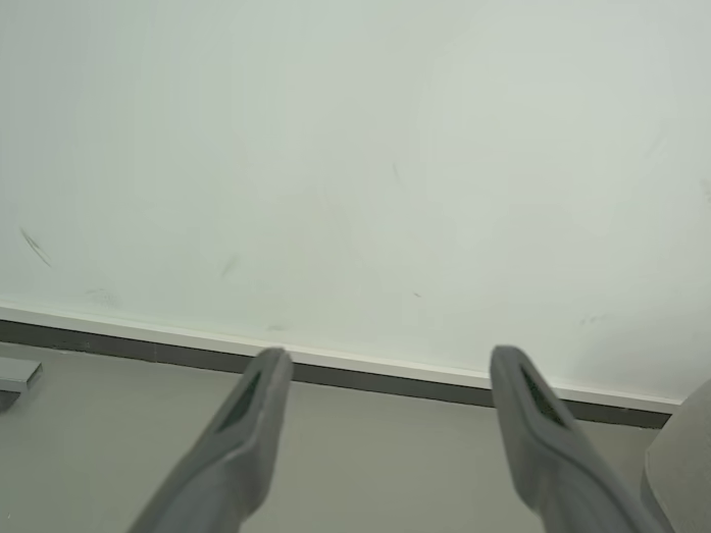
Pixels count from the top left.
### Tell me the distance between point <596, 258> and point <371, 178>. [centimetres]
35.3 centimetres

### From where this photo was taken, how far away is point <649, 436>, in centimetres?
85.3 centimetres

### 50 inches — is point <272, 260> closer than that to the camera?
yes

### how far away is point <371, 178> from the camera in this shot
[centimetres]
67.4 centimetres

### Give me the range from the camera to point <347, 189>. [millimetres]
681 millimetres

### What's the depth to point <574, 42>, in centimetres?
59.9 centimetres

